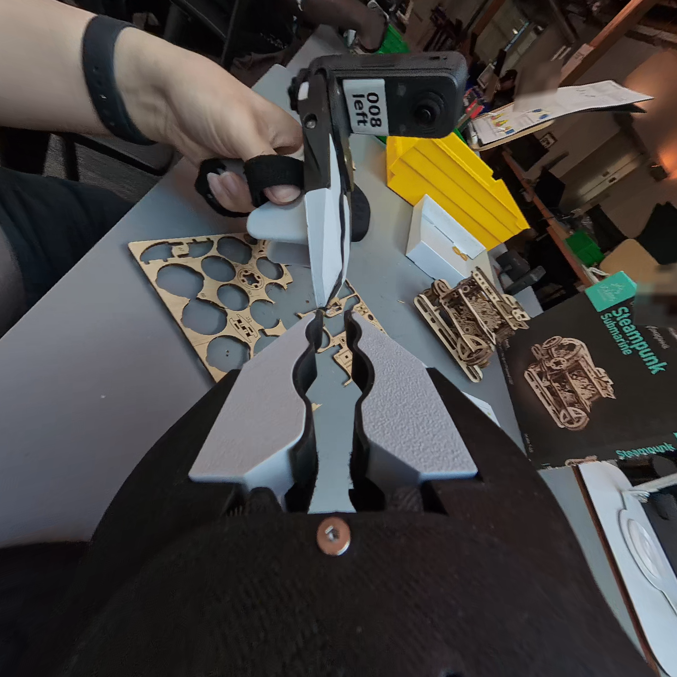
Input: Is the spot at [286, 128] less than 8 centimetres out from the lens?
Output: no
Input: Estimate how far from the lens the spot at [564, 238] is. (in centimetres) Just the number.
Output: 196.2
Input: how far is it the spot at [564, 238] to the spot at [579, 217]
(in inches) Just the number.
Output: 23.7
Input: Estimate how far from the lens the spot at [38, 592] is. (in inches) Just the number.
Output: 3.9
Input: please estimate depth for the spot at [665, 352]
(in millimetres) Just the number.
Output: 277
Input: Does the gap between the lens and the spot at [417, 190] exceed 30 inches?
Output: no
